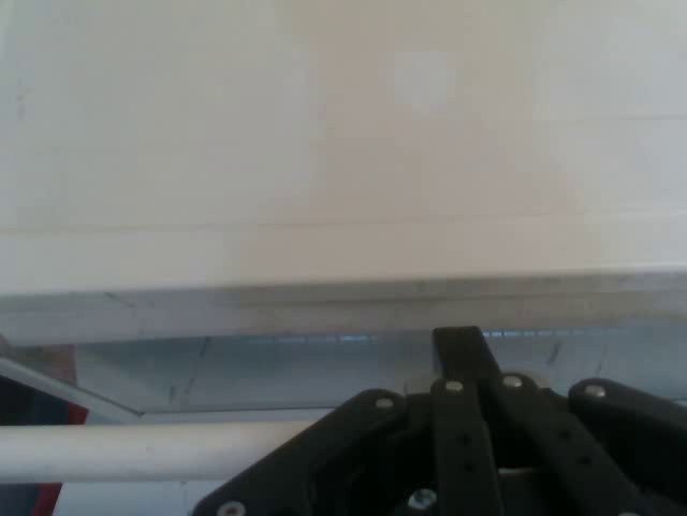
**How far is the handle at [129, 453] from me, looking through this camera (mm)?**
197 mm.

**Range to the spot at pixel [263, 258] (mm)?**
207 mm.

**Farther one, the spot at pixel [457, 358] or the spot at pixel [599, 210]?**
The spot at pixel [599, 210].

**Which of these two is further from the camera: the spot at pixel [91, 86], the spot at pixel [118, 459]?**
The spot at pixel [91, 86].

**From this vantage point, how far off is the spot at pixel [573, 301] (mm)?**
214 mm.

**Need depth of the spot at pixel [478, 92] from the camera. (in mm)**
224 mm.

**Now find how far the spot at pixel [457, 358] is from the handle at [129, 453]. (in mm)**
107 mm.

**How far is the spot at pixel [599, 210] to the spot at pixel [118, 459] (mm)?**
167 mm.

